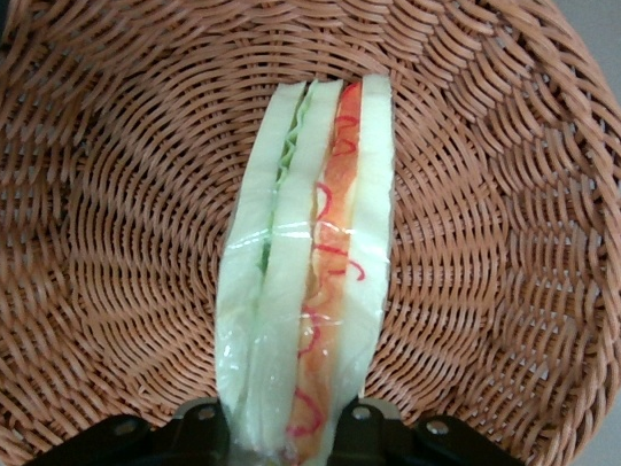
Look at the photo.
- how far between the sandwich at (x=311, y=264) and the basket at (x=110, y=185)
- Roughly 13.3 centimeters.
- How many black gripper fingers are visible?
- There are two black gripper fingers.
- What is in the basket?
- A wrapped sandwich
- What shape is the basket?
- Round
